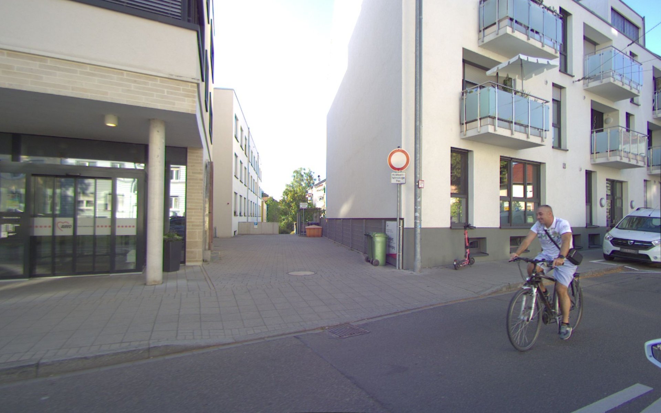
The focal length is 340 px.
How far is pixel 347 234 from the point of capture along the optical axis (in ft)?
54.7

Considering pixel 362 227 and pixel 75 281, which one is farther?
pixel 362 227

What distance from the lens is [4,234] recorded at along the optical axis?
7.24m

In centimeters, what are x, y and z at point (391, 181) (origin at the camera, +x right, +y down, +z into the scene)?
(160, -73, 922)

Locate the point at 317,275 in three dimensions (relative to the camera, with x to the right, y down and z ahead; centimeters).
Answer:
(-44, 177, 937)

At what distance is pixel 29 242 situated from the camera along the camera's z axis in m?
7.50

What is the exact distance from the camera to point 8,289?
7.90 m

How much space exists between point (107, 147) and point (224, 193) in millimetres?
17122

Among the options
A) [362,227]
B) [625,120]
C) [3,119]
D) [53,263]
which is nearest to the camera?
[3,119]

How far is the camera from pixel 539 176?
13.1 m

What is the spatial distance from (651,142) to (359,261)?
20291 millimetres

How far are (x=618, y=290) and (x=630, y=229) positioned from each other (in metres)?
5.29

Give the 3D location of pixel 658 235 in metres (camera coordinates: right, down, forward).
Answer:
(10.15, 0.79, 10.57)

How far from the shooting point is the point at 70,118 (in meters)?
6.06

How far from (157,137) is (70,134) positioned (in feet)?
6.67

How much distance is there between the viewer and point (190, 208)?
977 centimetres

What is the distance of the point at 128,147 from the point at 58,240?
2613 mm

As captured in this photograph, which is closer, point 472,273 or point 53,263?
point 53,263

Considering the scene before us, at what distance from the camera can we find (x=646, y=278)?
8950 mm

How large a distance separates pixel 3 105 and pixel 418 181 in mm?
8600

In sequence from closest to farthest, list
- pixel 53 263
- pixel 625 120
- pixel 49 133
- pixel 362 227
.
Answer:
pixel 49 133 → pixel 53 263 → pixel 362 227 → pixel 625 120

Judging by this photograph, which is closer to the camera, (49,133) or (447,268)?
(49,133)

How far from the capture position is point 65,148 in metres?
8.62
